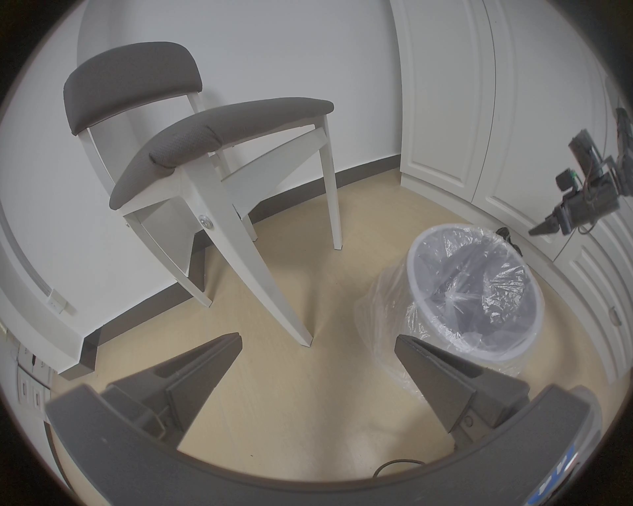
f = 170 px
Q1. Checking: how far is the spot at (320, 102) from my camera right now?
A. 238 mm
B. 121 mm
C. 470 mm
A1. A.

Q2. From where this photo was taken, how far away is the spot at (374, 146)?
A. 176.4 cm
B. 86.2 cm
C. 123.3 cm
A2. B.

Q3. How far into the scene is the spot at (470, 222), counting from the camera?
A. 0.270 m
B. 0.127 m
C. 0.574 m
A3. C.

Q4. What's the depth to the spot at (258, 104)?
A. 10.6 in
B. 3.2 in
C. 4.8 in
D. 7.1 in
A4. C.

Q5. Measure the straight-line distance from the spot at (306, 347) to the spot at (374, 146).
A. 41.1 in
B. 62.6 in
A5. A.

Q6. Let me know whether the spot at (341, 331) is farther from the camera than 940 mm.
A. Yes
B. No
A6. B.

